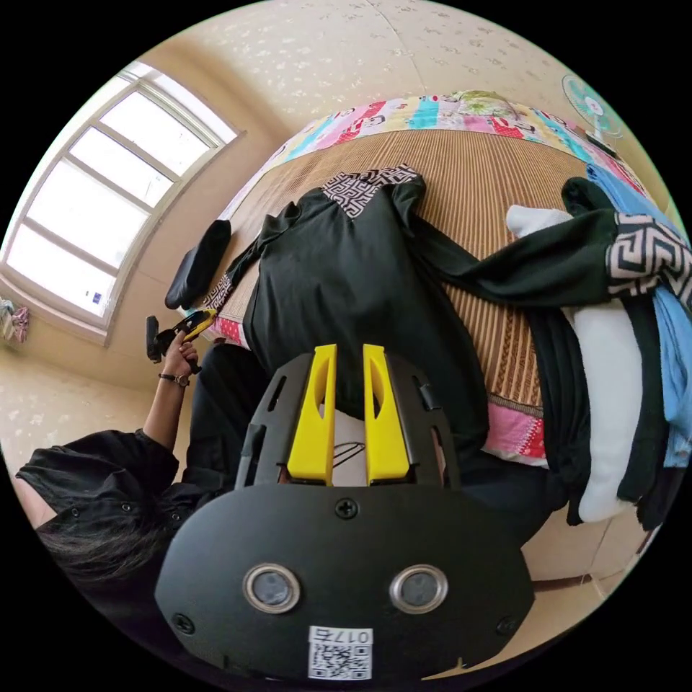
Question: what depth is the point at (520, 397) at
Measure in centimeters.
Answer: Around 18.5 cm.

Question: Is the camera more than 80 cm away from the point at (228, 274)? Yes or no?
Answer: No.

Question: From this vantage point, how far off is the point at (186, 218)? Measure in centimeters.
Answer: Around 96.0 cm.

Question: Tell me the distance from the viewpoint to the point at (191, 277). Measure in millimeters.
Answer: Around 547 mm.

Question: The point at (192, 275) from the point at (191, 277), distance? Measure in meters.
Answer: Around 0.006 m.

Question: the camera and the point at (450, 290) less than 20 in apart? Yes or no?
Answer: Yes.

